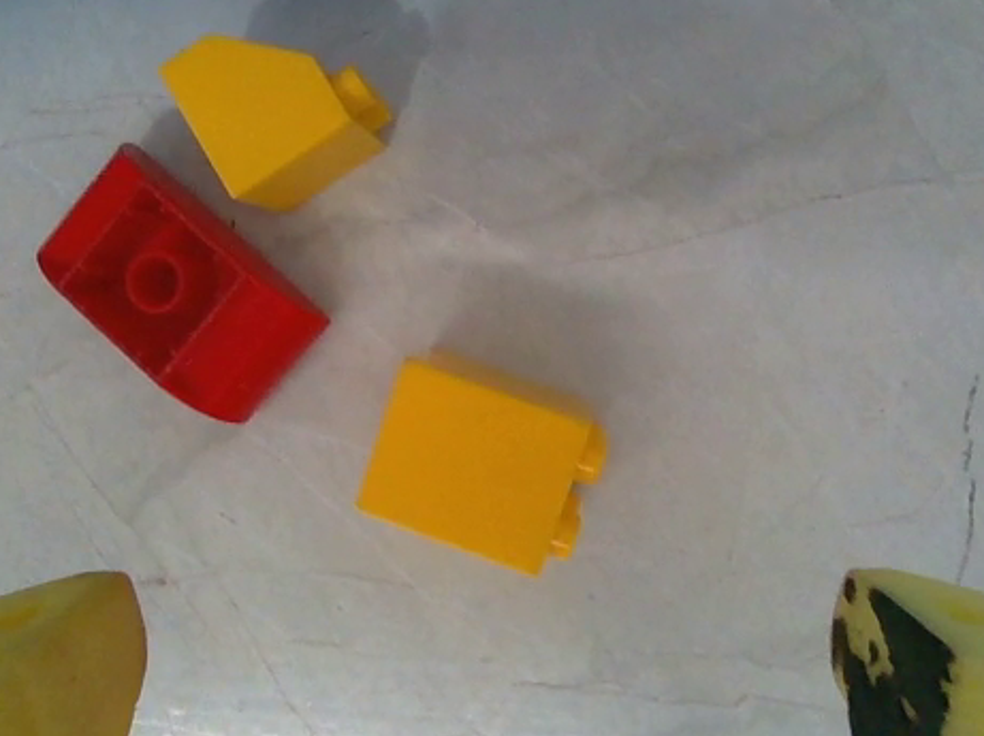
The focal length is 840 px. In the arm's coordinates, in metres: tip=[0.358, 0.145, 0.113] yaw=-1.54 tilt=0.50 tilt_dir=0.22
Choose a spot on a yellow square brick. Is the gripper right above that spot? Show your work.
Yellow square brick: pixel (481, 466)
Going straight down, the gripper lands at: (519, 496)
Error right in the image ≈ -0.008 m
Error up in the image ≈ 0.006 m
Image right, in the arm's axes = (cos(yaw), sin(yaw)) = (cos(-1.54), sin(-1.54)) = (0.031, -1.000)
Image up, in the arm's axes = (-sin(yaw), cos(yaw)) = (1.000, 0.031)
Move = error right × image right + error up × image up = -0.008 × (0.031, -1.000) + 0.006 × (1.000, 0.031) = (0.006, 0.008) m
Goal = tip + move = (0.358, 0.145) + (0.006, 0.008) = (0.364, 0.153) m
Length of the move = √(0.006² + 0.008²) = 0.010 m
Lined up (within 0.02 m)? 0.010 < 0.02, so yes
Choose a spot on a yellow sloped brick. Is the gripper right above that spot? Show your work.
Yellow sloped brick: pixel (272, 116)
Going straight down, the gripper lands at: (519, 496)
Error right in the image ≈ -0.048 m
Error up in the image ≈ 0.075 m
Image right, in the arm's axes = (cos(yaw), sin(yaw)) = (cos(-1.54), sin(-1.54)) = (0.031, -1.000)
Image up, in the arm's axes = (-sin(yaw), cos(yaw)) = (1.000, 0.031)
Move = error right × image right + error up × image up = -0.048 × (0.031, -1.000) + 0.075 × (1.000, 0.031) = (0.074, 0.050) m
Goal = tip + move = (0.358, 0.145) + (0.074, 0.050) = (0.432, 0.195) m
Length of the move = √(0.074² + 0.050²) = 0.089 m
Lined up (within 0.02 m)? 0.089 ≥ 0.02, so no
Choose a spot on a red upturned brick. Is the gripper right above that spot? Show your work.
Red upturned brick: pixel (184, 308)
Going straight down, the gripper lands at: (519, 496)
Error right in the image ≈ -0.072 m
Error up in the image ≈ 0.037 m
Image right, in the arm's axes = (cos(yaw), sin(yaw)) = (cos(-1.54), sin(-1.54)) = (0.031, -1.000)
Image up, in the arm's axes = (-sin(yaw), cos(yaw)) = (1.000, 0.031)
Move = error right × image right + error up × image up = -0.072 × (0.031, -1.000) + 0.037 × (1.000, 0.031) = (0.035, 0.073) m
Goal = tip + move = (0.358, 0.145) + (0.035, 0.073) = (0.393, 0.218) m
Length of the move = √(0.035² + 0.073²) = 0.081 m
Lined up (within 0.02 m)? 0.081 ≥ 0.02, so no
